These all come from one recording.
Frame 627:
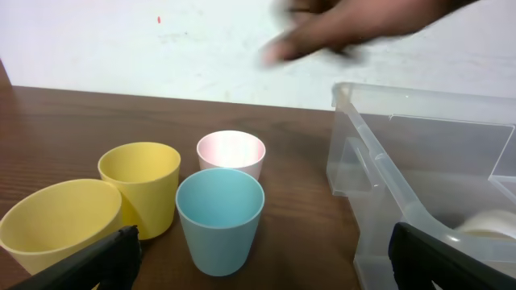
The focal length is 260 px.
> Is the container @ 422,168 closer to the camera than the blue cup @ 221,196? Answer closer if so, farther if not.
farther
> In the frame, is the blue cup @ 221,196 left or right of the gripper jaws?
left
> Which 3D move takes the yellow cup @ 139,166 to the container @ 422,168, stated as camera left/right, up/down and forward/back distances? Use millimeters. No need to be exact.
right: 403mm, down: 11mm, forward: 110mm
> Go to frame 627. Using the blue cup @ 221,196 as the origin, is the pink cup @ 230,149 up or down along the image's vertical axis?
up
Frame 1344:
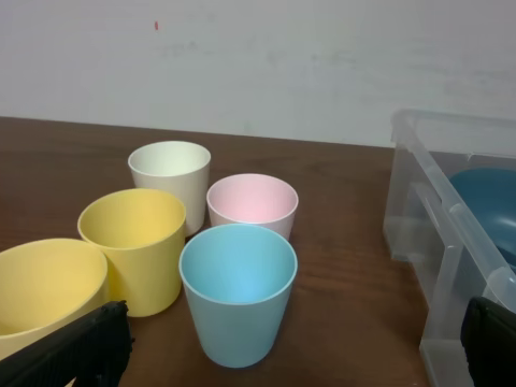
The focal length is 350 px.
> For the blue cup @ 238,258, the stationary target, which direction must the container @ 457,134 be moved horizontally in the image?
left
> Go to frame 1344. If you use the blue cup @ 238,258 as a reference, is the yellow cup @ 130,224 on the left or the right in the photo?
left
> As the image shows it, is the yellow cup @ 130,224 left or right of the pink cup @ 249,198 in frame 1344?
left
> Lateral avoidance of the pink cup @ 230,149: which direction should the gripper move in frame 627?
right
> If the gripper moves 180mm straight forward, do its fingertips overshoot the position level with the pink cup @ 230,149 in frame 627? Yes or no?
no
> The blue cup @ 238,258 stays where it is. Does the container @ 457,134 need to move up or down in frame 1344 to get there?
down
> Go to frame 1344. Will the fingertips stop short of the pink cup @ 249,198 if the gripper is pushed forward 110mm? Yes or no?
yes
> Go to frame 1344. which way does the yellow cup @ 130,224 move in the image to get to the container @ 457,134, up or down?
up
